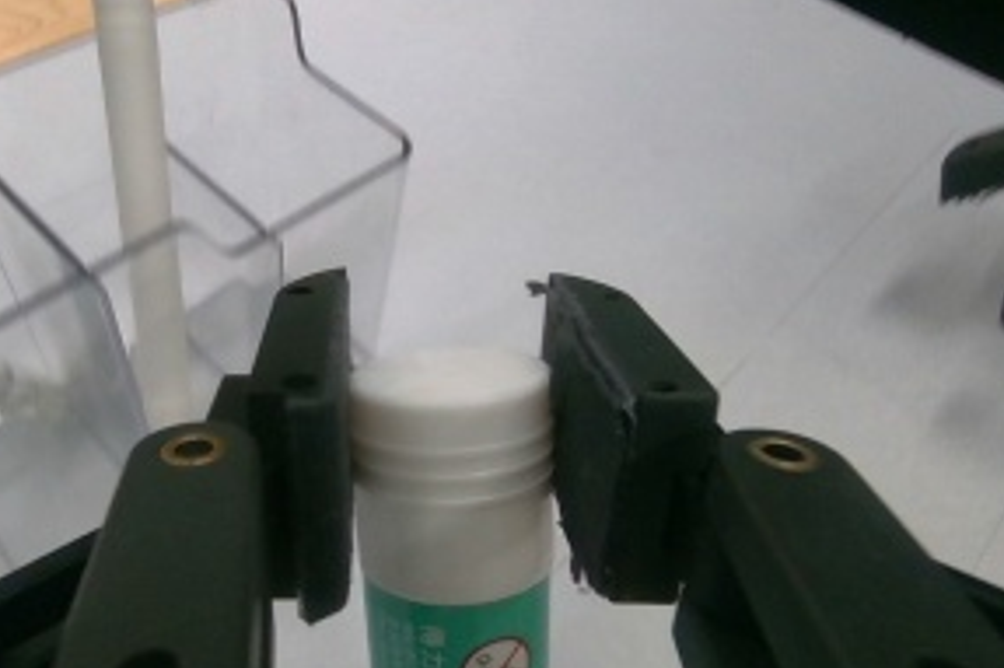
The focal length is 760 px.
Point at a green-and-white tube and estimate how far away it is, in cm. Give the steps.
Position in the image: (456, 568)
Opposite edges: (365, 589), (547, 589)
Span in the image = 547 - 365 = 182 px
True span ≈ 2.5 cm
Distance = focal length · true span / span in the image = 760 · 2.5 / 182 = 10.4 cm
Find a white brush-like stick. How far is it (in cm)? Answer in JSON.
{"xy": [134, 183], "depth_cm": 17.8}
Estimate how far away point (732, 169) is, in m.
0.332
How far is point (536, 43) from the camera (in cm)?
37.0
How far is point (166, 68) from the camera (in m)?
0.184
